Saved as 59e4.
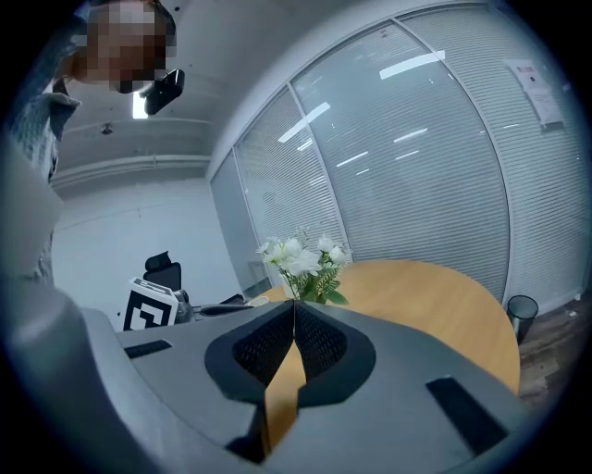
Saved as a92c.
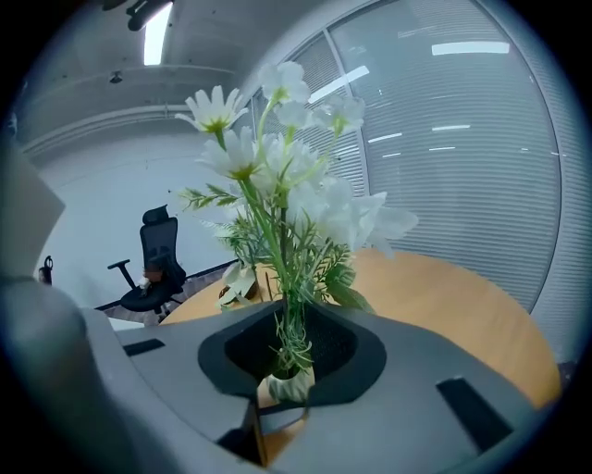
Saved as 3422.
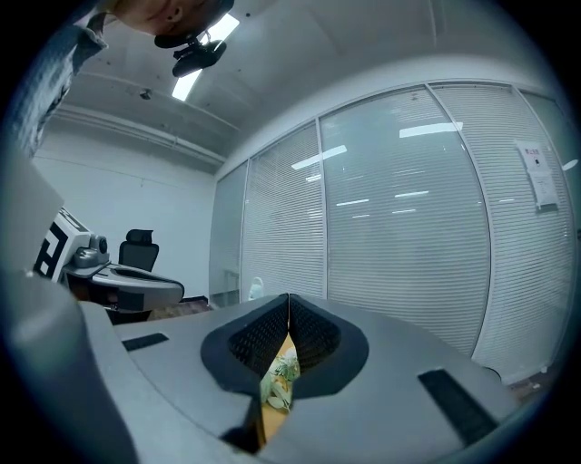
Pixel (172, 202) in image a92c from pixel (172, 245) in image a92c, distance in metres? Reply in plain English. Best guess: 1.31 meters.
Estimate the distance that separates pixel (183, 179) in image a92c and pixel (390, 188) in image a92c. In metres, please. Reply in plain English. 2.69 meters or so.
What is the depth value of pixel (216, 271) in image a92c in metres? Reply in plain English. Roughly 2.27 meters from the viewpoint.
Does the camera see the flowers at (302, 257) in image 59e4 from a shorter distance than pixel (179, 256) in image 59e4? yes
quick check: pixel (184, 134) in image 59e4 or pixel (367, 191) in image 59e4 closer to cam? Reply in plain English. Pixel (367, 191) in image 59e4 is nearer the lens.
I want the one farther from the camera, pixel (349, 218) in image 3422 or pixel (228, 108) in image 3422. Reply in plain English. That would be pixel (228, 108) in image 3422.
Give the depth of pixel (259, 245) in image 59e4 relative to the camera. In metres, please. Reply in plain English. I'd say 1.67 meters.
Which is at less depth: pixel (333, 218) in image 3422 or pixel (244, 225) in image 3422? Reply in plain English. Pixel (333, 218) in image 3422, it seems.
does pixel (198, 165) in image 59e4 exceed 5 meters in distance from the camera no
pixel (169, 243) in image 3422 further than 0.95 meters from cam yes
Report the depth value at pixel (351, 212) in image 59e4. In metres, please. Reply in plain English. The depth is 0.89 meters.
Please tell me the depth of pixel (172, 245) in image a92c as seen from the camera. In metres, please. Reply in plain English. That's 1.01 meters.
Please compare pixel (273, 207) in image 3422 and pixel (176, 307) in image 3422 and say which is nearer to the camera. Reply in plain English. It looks like pixel (273, 207) in image 3422 is nearer.
